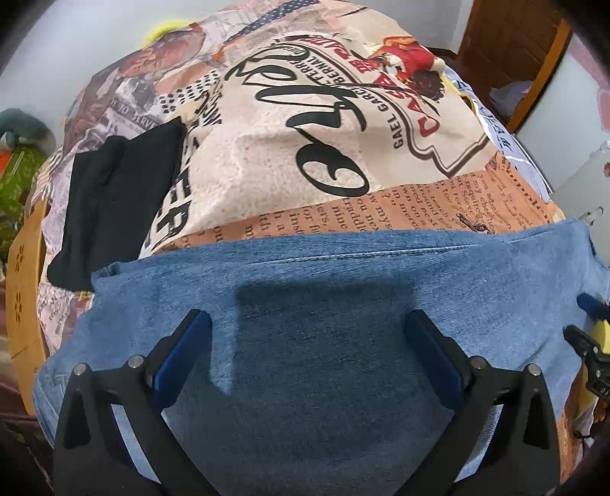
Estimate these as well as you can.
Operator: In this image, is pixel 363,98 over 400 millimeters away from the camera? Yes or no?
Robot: No
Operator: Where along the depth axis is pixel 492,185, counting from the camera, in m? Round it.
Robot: 0.19 meters
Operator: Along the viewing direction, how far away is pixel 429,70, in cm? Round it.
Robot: 24 centimeters
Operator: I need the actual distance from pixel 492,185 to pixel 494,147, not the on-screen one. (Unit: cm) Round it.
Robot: 10 centimeters
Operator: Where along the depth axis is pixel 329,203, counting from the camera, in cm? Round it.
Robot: 18 centimeters
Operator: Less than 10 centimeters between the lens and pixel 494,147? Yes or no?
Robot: No
